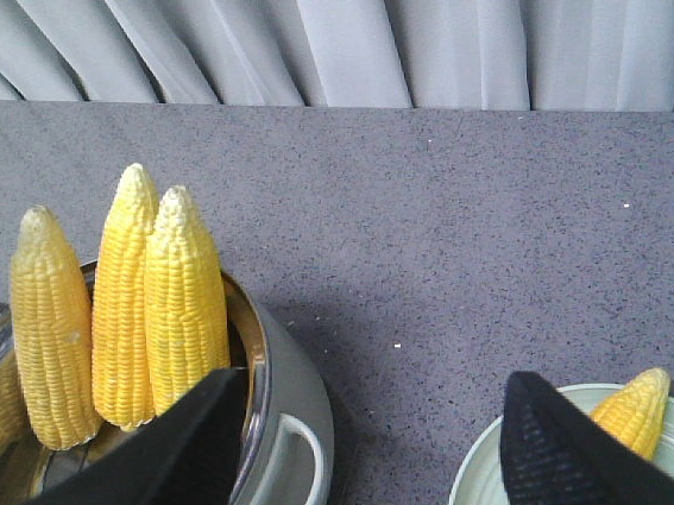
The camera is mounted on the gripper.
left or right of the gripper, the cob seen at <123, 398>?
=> Pretty sure it's left.
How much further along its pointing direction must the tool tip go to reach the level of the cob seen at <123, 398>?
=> 23.5 cm from the fingertips.
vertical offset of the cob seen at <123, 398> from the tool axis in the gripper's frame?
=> The gripper should go 15.0 cm down.
